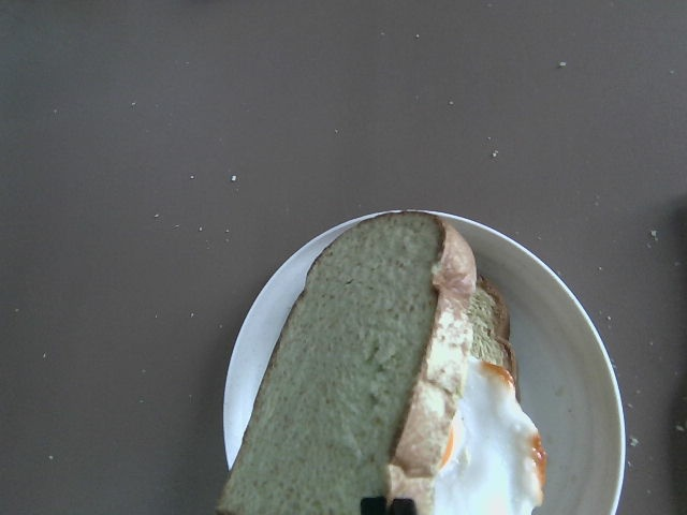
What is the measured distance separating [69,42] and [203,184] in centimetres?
26.3

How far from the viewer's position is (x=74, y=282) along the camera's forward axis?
16.04 inches

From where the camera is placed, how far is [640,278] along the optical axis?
229 millimetres

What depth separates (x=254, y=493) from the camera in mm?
171

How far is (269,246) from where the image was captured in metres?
0.326

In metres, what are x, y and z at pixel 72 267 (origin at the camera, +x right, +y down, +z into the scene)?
(-0.226, 0.010, 0.412)

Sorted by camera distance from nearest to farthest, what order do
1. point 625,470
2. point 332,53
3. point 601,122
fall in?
point 625,470
point 601,122
point 332,53

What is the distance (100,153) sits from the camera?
1.404ft

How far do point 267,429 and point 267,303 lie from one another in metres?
0.114

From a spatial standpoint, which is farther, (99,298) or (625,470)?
(99,298)

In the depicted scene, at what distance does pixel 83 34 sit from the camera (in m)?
0.481

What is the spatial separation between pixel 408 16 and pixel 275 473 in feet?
0.914

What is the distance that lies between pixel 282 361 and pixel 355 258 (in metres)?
0.049

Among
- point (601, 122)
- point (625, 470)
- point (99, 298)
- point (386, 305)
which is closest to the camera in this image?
point (386, 305)

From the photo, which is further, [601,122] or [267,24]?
[267,24]

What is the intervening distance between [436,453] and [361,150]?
210mm

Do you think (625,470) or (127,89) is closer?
(625,470)

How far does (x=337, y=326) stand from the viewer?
6.96 inches

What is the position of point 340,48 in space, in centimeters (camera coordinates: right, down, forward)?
(-0.3, -14.0, 33.5)

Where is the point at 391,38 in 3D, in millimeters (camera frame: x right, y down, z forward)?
(30, -140, 319)

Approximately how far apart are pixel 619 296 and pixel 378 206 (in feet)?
0.445

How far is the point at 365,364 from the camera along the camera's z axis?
0.526 ft

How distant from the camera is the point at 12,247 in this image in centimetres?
45.8
